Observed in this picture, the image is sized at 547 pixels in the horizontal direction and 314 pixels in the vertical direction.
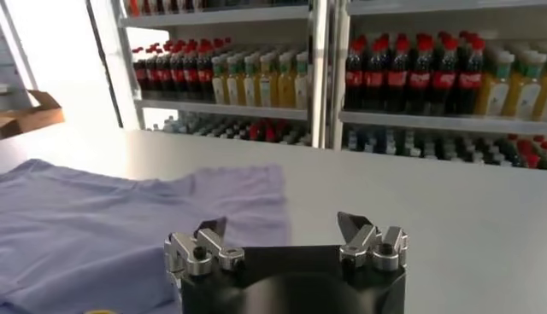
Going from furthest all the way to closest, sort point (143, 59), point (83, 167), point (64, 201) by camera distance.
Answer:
point (143, 59)
point (83, 167)
point (64, 201)

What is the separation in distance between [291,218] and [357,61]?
755 mm

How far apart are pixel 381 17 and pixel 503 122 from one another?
24.04 inches

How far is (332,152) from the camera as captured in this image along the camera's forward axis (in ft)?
1.83

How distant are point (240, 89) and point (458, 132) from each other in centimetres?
89.3

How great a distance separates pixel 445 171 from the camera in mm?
472

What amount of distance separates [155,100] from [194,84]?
0.763 feet

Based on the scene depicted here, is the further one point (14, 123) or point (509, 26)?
point (14, 123)

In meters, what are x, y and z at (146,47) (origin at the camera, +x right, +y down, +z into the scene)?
(-0.622, -0.541, 1.348)

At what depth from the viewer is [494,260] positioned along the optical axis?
30.1 centimetres

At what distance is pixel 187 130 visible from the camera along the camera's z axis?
1.36 metres

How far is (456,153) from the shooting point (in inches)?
40.30

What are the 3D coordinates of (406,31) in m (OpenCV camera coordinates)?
(0.531, -0.529, 1.150)

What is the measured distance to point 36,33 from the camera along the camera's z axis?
2.36m

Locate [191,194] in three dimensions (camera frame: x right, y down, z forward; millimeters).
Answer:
(-133, 53, 444)

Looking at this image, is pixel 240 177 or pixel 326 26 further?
pixel 326 26

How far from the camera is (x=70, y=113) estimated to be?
259.5 cm

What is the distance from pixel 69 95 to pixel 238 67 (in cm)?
218.3

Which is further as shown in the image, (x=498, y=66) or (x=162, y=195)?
(x=498, y=66)

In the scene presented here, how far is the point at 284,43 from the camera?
1342 mm

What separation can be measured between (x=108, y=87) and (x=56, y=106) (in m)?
1.71

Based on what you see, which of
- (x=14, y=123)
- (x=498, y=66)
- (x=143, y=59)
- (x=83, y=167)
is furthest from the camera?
(x=14, y=123)

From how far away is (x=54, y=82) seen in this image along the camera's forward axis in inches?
98.94
